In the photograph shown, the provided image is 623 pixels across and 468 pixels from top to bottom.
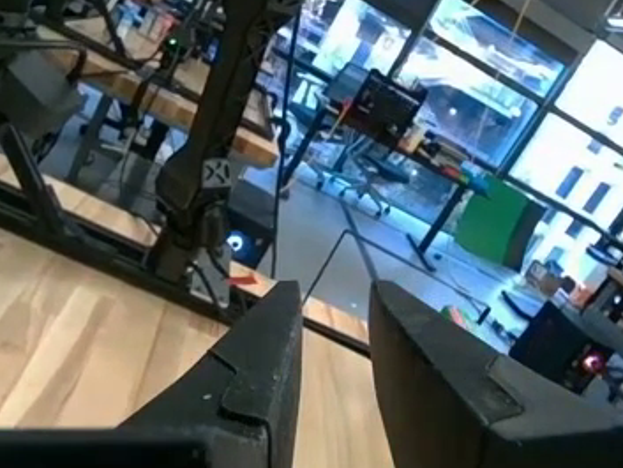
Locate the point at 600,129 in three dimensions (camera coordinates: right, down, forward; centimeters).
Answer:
(233.6, -84.3, 470.1)

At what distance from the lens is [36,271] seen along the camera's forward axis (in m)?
0.61

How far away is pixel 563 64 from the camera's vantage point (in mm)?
4515

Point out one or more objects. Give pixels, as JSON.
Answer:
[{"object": "large windows", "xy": [507, 76]}]

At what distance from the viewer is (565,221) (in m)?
4.82

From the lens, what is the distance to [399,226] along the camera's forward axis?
14.932 feet

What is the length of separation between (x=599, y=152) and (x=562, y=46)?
3.024 feet

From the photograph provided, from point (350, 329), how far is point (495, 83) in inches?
164.60

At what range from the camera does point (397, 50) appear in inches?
174.67

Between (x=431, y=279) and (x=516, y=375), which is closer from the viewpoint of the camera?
(x=516, y=375)

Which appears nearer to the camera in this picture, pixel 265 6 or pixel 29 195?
pixel 265 6

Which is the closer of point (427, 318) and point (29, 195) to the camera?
point (427, 318)

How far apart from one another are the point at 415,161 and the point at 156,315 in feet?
12.36

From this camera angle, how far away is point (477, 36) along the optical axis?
444.2cm

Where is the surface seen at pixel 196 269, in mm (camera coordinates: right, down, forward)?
(-139, 42, 701)

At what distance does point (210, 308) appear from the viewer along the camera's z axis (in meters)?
0.70

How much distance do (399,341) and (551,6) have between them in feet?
16.27

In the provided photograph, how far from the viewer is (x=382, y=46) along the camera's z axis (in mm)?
4422
